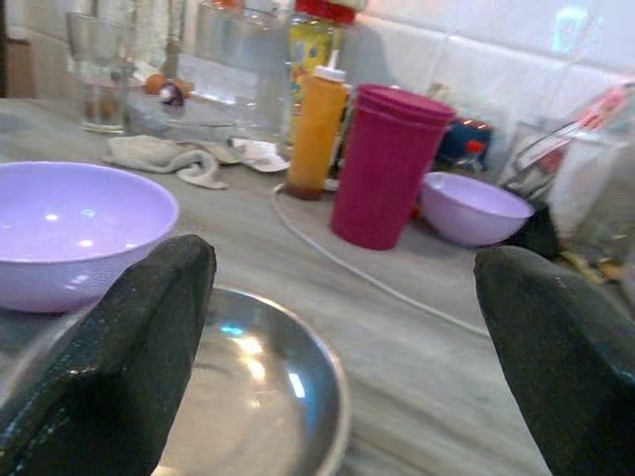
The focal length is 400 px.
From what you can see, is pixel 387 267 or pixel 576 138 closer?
pixel 387 267

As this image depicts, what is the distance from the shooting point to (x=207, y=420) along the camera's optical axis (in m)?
0.204

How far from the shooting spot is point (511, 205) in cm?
50.3

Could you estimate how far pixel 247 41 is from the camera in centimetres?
72.9

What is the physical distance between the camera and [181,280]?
0.075 m

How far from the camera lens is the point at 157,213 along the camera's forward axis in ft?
0.945

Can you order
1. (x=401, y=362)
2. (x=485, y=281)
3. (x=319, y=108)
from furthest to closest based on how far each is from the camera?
(x=319, y=108), (x=401, y=362), (x=485, y=281)

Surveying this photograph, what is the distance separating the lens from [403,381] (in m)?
0.262

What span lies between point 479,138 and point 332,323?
0.411 metres

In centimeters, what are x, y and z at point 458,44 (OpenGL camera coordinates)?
(22.9, 29.8, -63.5)

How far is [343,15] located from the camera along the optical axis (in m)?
0.630

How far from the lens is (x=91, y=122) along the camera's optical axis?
576 mm

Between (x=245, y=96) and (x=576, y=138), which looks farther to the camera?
(x=245, y=96)

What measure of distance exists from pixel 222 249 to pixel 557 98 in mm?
535

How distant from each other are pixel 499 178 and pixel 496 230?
15.7 centimetres

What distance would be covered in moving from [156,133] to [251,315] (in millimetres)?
411

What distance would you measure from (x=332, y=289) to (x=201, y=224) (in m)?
0.148

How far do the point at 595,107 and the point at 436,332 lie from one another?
0.433 meters

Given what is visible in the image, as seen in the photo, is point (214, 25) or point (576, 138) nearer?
point (576, 138)

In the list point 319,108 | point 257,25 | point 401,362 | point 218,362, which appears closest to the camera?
point 218,362

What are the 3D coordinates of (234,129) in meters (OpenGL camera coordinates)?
(-0.127, 0.159, -0.628)

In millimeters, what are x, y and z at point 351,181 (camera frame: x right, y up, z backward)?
(38, 51, -417)

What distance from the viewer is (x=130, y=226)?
294mm
